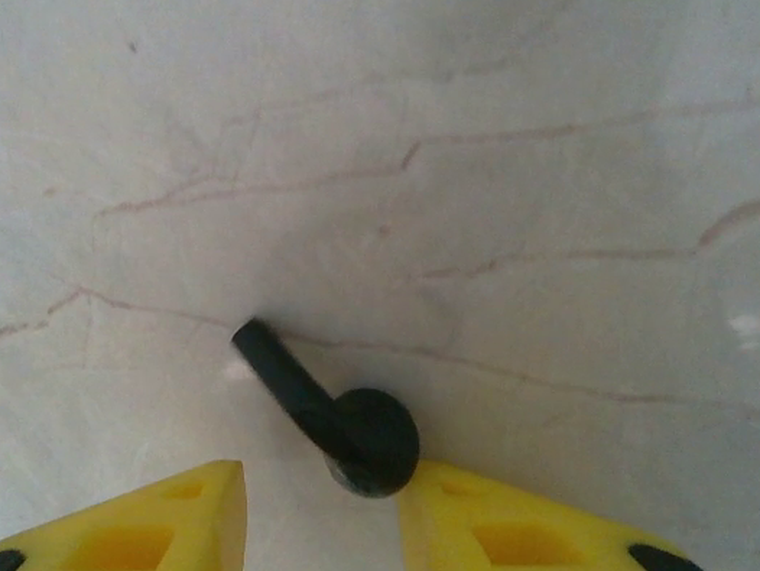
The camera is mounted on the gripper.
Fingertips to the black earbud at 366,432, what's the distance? 2.4 centimetres
